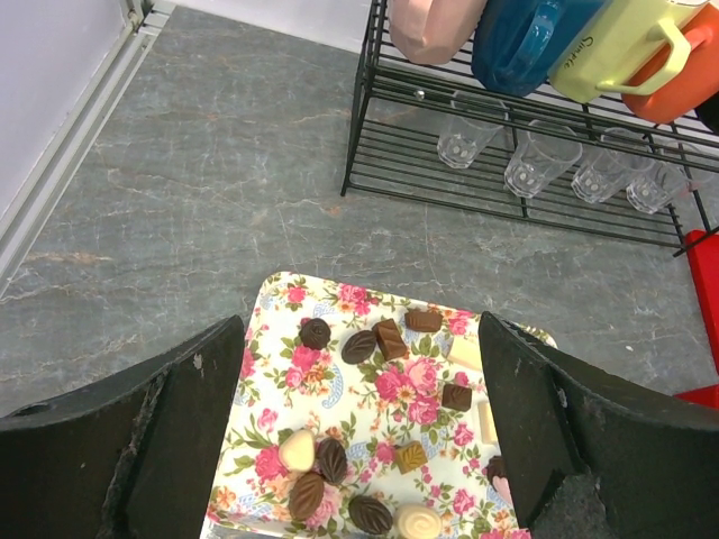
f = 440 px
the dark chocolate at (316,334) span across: 2.7 cm
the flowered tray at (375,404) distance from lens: 38.7 cm
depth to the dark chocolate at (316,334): 39.7 cm
